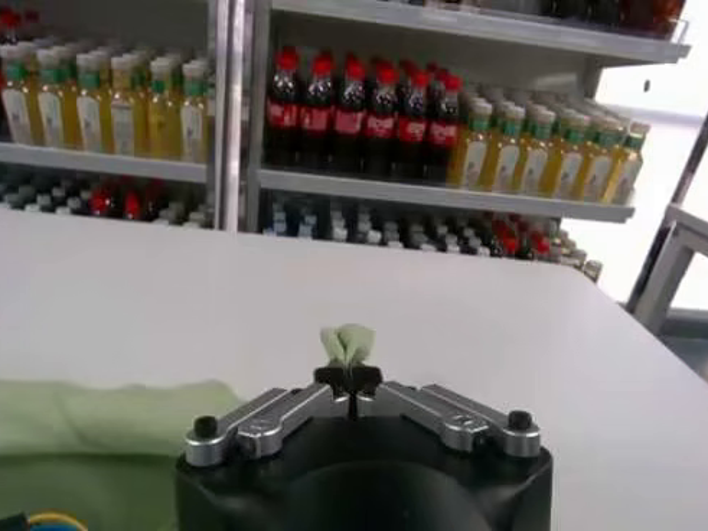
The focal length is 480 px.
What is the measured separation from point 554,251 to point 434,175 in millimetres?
371

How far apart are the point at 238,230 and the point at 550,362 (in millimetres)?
774

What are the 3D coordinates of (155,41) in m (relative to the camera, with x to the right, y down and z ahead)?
(-0.524, -0.588, 1.231)

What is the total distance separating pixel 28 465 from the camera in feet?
0.780

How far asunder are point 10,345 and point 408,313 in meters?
0.312

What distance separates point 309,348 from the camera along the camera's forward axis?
368 millimetres

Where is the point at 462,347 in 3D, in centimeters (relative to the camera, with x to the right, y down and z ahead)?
(8.9, 6.8, 39.9)

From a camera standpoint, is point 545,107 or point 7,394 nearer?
point 7,394

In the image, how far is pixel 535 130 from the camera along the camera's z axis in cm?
108.7

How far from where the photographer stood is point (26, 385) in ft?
0.924

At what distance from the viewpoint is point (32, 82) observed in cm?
96.0

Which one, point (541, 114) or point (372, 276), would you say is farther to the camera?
point (541, 114)

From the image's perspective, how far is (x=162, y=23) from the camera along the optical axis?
1212 millimetres

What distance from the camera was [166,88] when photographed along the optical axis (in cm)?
98.5

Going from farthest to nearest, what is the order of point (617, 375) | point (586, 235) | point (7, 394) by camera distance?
1. point (586, 235)
2. point (617, 375)
3. point (7, 394)

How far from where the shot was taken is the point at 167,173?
1.019 m

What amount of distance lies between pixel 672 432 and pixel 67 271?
500 millimetres

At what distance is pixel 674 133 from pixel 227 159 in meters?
1.503

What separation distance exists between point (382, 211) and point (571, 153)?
1.612 ft

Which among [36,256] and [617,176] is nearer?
[36,256]

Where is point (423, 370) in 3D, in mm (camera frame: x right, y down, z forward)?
(52, 80, 363)

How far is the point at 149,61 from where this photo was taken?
1.032m

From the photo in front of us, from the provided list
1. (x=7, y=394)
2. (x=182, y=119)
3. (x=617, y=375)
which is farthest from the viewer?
(x=182, y=119)
